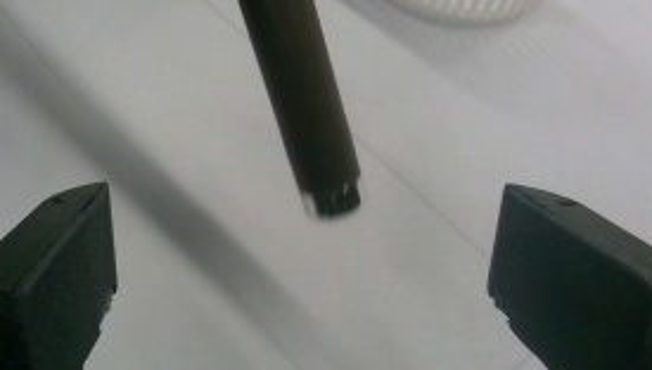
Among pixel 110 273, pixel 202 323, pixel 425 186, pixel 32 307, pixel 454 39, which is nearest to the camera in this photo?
pixel 32 307

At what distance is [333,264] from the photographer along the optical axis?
216mm

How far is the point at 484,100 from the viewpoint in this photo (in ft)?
0.90

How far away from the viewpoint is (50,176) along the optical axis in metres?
0.21

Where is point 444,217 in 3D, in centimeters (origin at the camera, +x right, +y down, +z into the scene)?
(5.1, 1.4, 23.6)

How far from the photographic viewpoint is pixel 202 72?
0.841 feet

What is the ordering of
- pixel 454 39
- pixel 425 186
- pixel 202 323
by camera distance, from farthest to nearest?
pixel 454 39 → pixel 425 186 → pixel 202 323

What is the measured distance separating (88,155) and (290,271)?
10.5 cm

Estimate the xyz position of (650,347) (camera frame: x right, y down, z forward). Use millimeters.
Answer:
(41, 21, 71)

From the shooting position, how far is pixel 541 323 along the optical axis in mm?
91

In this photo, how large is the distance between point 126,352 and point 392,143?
0.15 meters

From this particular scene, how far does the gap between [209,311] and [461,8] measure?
206 millimetres

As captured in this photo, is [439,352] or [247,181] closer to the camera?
[439,352]

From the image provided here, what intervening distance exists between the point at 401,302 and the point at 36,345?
16.5cm

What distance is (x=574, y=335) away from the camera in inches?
3.29

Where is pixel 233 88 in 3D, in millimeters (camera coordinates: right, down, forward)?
(-46, -48, 254)

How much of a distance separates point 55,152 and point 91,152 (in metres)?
0.02

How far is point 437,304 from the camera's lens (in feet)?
0.70

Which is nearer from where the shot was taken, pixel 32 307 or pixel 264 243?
pixel 32 307

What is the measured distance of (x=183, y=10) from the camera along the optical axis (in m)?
0.28

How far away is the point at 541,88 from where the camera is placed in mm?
285

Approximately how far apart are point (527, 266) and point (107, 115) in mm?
203
